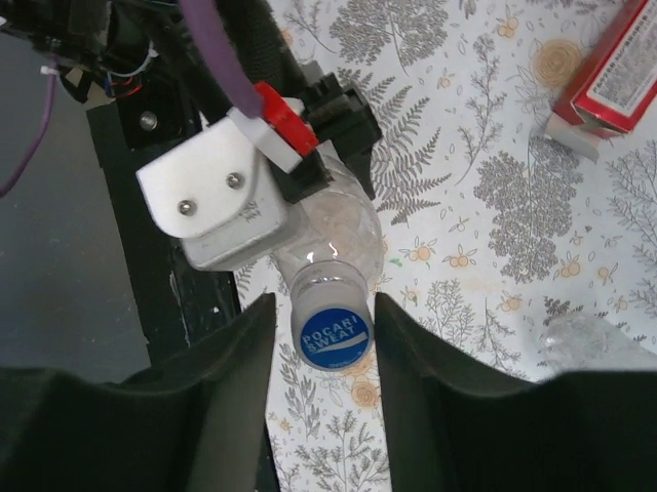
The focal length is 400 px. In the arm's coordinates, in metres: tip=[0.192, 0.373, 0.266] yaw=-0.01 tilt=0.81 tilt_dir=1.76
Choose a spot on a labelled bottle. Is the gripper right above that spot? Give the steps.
Labelled bottle: at (332, 263)
Spot straight below the gripper: (325, 302)
Error right in the image ≈ 0.000 m
Error up in the image ≈ 0.013 m
Image right, in the arm's axes = (cos(yaw), sin(yaw)) = (cos(-0.01), sin(-0.01)) = (1.000, -0.010)
Image up, in the arm's axes = (-sin(yaw), cos(yaw)) = (0.010, 1.000)
Move = error right × image right + error up × image up = 0.000 × (1.000, -0.010) + 0.013 × (0.010, 1.000) = (0.000, 0.013) m
Goal = tip + move = (0.192, 0.373) + (0.000, 0.013) = (0.192, 0.386) m
Length of the move = √(0.000² + 0.013²) = 0.013 m
Lined up (within 0.02 m)? 0.013 < 0.02, so yes
